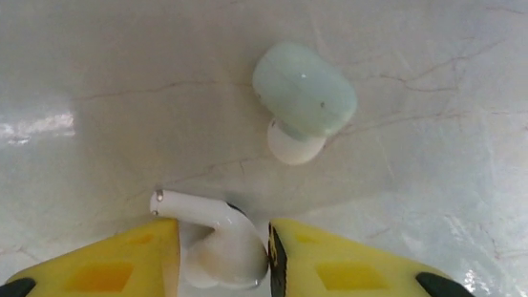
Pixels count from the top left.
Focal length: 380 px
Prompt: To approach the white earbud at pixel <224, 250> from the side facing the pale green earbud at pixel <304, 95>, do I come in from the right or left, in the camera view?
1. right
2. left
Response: 1.

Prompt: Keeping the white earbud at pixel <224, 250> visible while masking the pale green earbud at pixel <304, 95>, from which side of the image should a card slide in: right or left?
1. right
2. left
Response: 1.

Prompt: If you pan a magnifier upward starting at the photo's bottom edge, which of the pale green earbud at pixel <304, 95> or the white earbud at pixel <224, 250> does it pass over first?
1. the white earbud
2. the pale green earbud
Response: 1.

